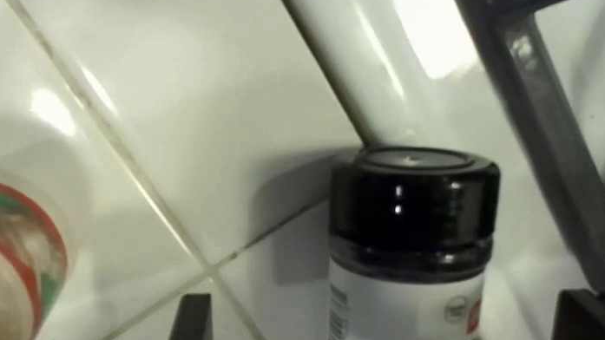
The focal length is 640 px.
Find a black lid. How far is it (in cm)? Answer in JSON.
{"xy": [415, 195], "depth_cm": 15.1}
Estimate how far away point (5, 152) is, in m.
0.172
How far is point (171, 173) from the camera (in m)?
0.181
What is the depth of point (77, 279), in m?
0.185
